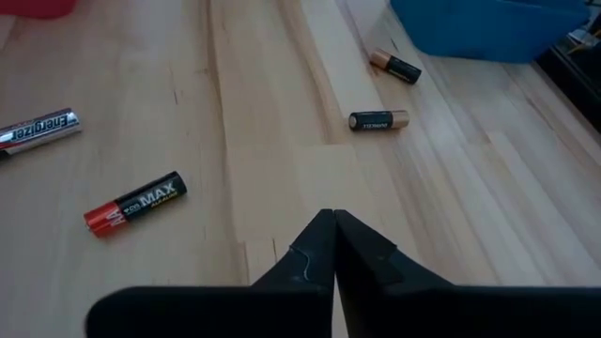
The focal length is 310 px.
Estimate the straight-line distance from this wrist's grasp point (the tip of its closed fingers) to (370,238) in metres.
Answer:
0.030

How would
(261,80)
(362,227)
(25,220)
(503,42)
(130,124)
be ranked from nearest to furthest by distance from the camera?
(362,227)
(25,220)
(130,124)
(261,80)
(503,42)

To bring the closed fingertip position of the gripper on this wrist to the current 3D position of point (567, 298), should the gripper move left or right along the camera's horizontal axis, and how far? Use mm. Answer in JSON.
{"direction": "right", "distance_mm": 20}

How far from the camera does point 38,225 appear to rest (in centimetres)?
15.2

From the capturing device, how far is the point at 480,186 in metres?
0.238

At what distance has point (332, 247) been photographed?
0.246ft

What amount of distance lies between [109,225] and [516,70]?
0.427 m

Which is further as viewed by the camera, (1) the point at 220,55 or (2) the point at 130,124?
(1) the point at 220,55

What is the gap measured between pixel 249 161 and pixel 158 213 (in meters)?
0.063

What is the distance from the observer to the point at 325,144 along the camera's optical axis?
225mm

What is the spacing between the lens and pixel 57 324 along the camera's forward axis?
0.134 meters

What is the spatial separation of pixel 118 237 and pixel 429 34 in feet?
1.065

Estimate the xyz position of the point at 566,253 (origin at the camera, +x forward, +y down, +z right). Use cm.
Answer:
(22.2, 6.1, 19.4)

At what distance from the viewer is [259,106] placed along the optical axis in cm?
23.0

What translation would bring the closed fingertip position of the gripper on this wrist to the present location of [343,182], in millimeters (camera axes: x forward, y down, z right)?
(101, -11, 17)

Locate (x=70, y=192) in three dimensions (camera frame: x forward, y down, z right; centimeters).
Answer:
(16.4, 1.2, -12.7)

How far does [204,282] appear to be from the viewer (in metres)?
0.156

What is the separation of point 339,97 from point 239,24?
11.6 centimetres

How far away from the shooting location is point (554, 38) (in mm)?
335

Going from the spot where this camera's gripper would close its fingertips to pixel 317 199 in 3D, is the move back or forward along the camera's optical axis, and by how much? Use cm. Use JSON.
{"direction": "forward", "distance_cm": 8.9}

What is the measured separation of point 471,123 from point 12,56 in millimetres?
361

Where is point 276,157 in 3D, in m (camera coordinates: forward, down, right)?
(0.208, -0.010, -0.018)

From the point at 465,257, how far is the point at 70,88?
0.934ft

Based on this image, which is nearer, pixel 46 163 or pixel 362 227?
pixel 362 227

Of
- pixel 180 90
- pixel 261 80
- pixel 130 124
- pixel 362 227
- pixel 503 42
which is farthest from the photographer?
pixel 503 42

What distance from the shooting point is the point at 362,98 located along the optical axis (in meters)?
0.262

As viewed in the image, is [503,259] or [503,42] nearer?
[503,259]
